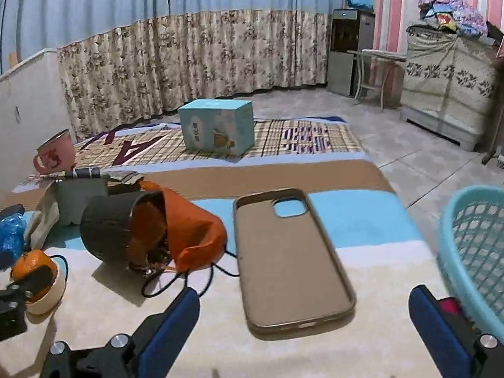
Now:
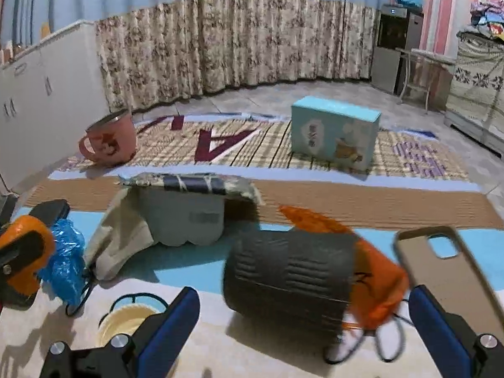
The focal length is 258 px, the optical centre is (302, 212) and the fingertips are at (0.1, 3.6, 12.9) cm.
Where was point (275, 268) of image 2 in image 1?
[98, 214]
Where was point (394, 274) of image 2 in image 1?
[199, 222]
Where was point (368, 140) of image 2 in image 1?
[235, 127]
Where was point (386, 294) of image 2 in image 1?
[193, 240]
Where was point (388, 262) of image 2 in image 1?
[201, 215]
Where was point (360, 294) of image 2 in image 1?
[175, 243]
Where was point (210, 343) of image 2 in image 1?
[79, 281]
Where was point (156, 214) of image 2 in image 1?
[67, 201]
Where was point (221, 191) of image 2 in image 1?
[97, 176]
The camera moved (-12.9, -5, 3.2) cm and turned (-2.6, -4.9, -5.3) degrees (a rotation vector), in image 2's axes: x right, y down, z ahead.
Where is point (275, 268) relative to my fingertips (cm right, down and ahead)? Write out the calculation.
Match in image 1: (98, 214)
Lens distortion: too large to triangulate
Depth by eye ≈ 13.4 cm
Right of the camera = (x − centre x) × depth ÷ focal length = (275 − 302) × 13.4 ÷ 258 = -1.4 cm
Down from the camera = (y − centre y) × depth ÷ focal length = (268 − 212) × 13.4 ÷ 258 = 2.9 cm
Offset = (right, down, depth) − fingertips = (-1.4, 2.9, 13.4) − (0.1, 3.6, 12.9) = (-1.5, -0.7, 0.5) cm
Would the fingertips close on that exact spot? maybe
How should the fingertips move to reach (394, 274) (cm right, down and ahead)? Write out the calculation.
Match in image 1: (199, 222)
Lens distortion: too large to triangulate
Depth by eye ≈ 16.4 cm
Right of the camera ≈ 6.3 cm
Down from the camera ≈ 4.3 cm
Offset = (right, down, depth) − fingertips = (6.3, 4.3, 16.4) − (0.1, 3.6, 12.9) = (6.2, 0.7, 3.5) cm
Would the fingertips close on that exact spot? no
